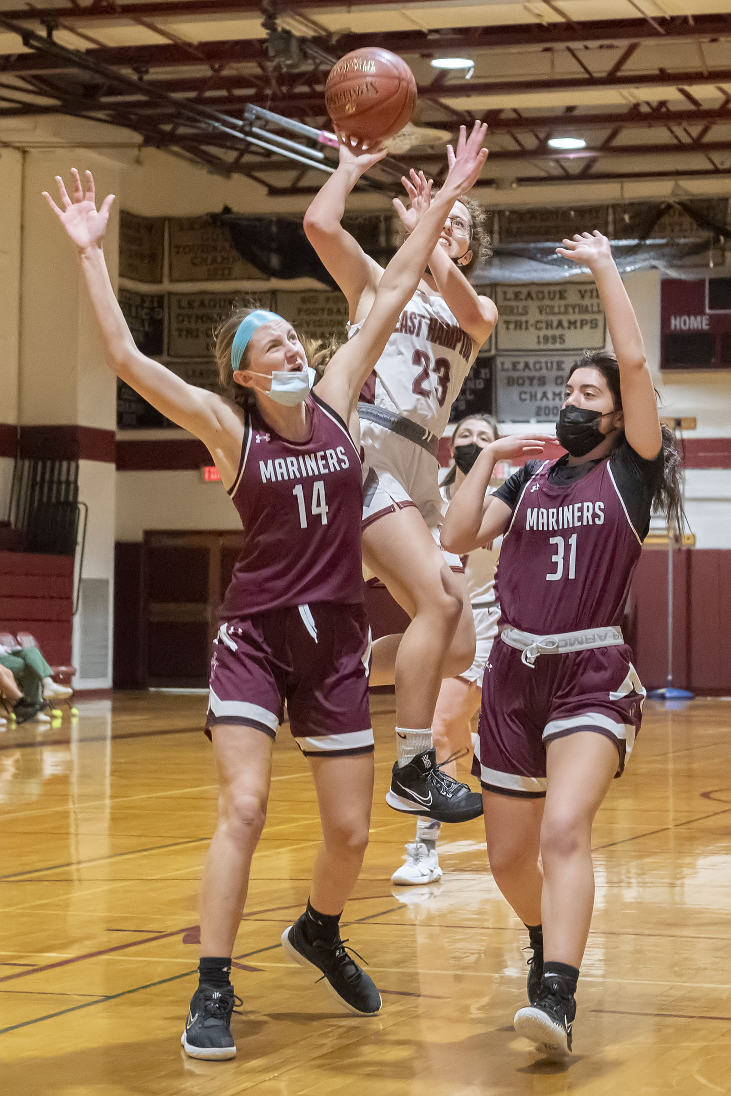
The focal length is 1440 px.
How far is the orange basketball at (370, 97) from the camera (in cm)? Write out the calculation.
Edge pixels: (369, 47), (369, 147)
Actual size ≈ 30.0 cm
Size in the image = 147 − 47 = 100 px
Depth = focal length × actual size / size in the image = 1440 × 30.0 / 100 = 432.0 cm
